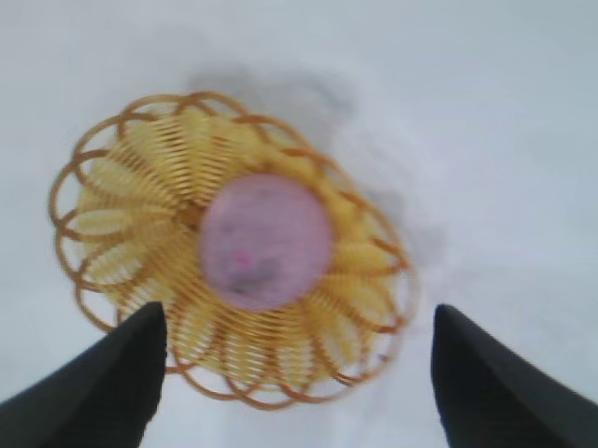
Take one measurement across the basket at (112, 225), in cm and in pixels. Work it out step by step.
Physical span: about 21.6 cm
Edge pixels: (74, 147), (393, 358)
Span in pixels = sqrt((393 - 74)^2 + (358 - 147)^2) = 382 px
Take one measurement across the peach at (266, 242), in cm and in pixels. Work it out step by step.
Physical span: about 7.1 cm
Edge pixels: (266, 175), (266, 310)
Span in pixels = 310 - 175 = 135 px
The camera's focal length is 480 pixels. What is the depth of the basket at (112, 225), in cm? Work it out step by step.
Distance = focal length * physical span / span in pixels = 480 * 21.6 / 382 = 27.1 cm
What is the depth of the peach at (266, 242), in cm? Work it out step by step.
Distance = focal length * physical span / span in pixels = 480 * 7.1 / 135 = 25.2 cm
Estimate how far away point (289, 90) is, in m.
0.258
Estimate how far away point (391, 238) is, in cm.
27.0
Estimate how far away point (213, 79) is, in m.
0.257
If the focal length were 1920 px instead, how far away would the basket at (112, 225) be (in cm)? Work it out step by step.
Distance = focal length * physical span / span in pixels = 1920 * 21.6 / 382 = 108.6 cm
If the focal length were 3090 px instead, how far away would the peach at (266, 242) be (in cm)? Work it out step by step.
Distance = focal length * physical span / span in pixels = 3090 * 7.1 / 135 = 162.5 cm
